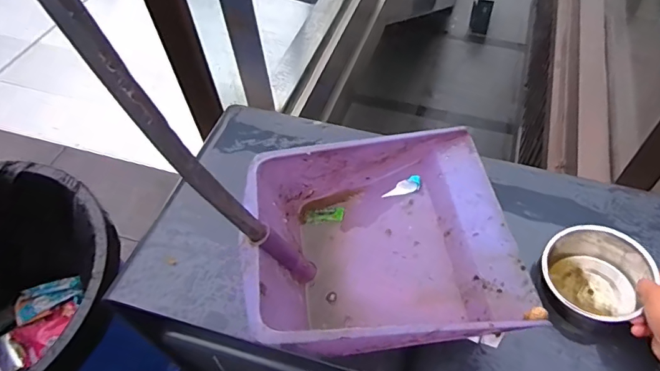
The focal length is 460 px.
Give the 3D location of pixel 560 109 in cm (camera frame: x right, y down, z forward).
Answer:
(106.3, -34.9, 203.1)

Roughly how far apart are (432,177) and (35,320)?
3.715 feet

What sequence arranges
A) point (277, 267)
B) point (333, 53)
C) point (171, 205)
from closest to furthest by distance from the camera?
point (277, 267) < point (171, 205) < point (333, 53)

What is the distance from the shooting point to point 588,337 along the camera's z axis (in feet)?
1.77

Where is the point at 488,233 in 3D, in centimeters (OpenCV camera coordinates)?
(17.3, 5.2, 49.0)

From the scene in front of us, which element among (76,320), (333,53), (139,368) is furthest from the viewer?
(333,53)

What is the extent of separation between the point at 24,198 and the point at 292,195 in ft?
2.42

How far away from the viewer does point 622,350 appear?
1.722ft

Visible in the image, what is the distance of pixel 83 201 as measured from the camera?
0.93 m

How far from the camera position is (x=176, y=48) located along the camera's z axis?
1.04m

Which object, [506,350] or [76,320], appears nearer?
[506,350]

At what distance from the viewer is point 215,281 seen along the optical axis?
0.59 m

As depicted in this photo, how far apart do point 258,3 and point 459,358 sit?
2.34 meters

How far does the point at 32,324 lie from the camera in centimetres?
121.4

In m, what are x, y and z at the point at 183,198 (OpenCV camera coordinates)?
(-0.207, 0.018, 0.679)

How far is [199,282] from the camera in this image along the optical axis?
1.951ft

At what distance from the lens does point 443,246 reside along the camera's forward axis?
1.665ft

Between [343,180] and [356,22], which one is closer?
[343,180]

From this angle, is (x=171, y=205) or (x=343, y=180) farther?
(x=171, y=205)

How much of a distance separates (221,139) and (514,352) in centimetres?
53.0

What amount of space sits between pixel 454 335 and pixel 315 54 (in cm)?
180.1

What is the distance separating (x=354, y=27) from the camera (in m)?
2.30

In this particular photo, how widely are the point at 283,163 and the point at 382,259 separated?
0.525ft
